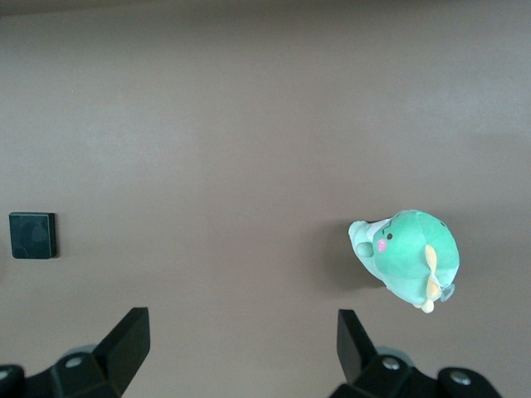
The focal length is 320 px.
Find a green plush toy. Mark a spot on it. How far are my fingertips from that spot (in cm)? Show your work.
Where the fingertips would meet: at (246, 317), depth ≈ 16.4 cm
Green plush toy: at (408, 249), depth ≈ 39.6 cm
Ahead = object depth - fingertip depth = 39.6 - 16.4 = 23.2 cm
Right of the fingertips ≈ 18.6 cm
Down from the fingertips ≈ 0.1 cm
Total distance = √(ahead² + right² + down²) = √(23.2² + 18.6² + 0.1²) = 29.7 cm
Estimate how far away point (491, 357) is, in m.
0.591
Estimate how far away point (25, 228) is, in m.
0.569
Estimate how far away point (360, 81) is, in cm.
54.0
